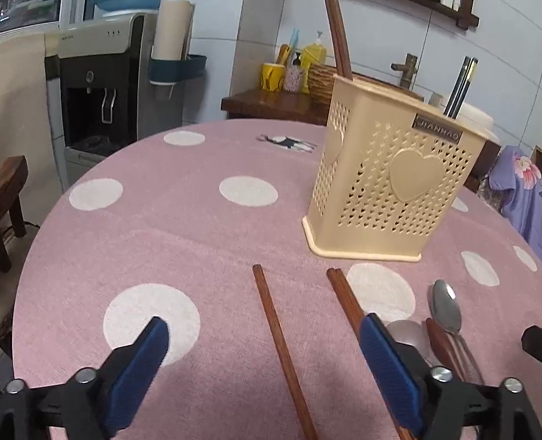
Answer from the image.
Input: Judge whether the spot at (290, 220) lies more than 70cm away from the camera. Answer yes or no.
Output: no
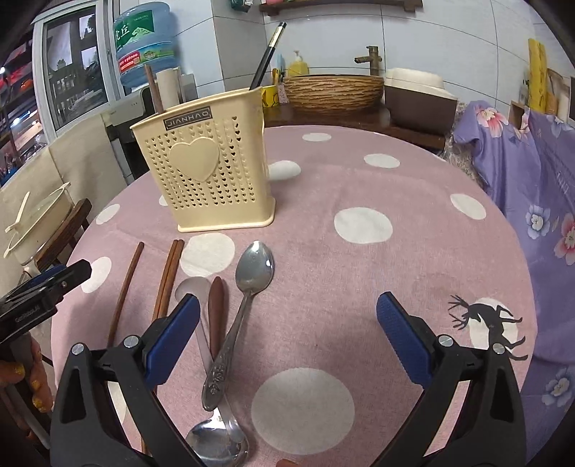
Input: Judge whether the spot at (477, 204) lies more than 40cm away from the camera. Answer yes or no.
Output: no
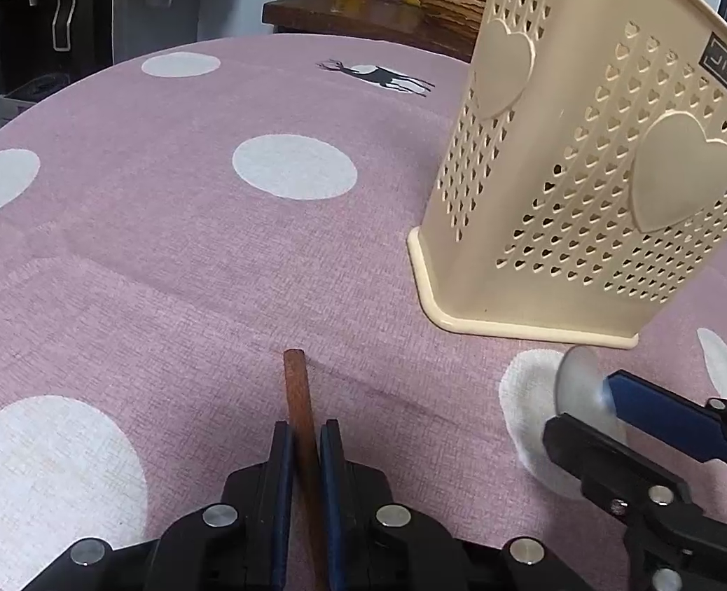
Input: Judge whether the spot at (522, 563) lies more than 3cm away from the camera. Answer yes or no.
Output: yes
